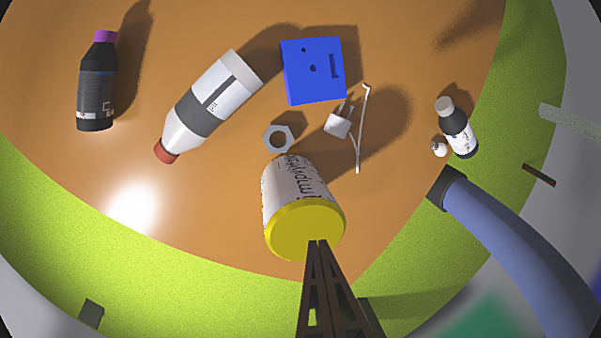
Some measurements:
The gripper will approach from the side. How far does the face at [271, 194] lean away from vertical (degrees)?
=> 0
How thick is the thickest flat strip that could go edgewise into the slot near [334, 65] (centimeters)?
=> 0.9
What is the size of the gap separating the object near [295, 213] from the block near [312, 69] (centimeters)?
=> 6.1
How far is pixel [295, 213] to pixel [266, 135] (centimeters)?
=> 10.2
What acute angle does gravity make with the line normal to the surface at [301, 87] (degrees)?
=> 0
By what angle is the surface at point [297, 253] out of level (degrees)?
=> 0
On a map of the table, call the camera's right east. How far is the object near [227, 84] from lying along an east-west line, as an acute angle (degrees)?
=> 39
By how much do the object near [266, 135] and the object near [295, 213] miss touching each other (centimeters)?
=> 0.7
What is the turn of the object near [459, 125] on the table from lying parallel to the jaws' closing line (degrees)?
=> 38
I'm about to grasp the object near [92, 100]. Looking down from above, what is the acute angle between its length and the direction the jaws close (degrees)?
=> 72
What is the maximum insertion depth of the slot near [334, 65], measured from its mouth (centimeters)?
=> 0.5
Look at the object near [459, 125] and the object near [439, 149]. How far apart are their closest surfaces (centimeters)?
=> 0.8
